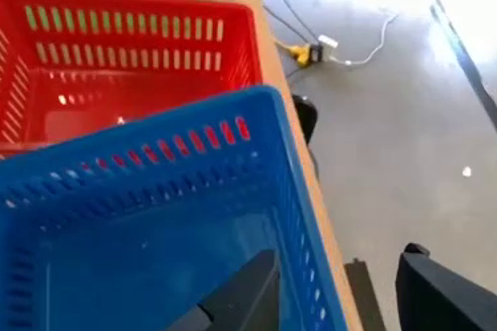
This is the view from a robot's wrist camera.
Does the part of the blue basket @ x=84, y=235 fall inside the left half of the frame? yes
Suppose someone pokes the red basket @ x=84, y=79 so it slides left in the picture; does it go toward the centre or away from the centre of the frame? away from the centre
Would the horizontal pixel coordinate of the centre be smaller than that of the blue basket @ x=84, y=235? no
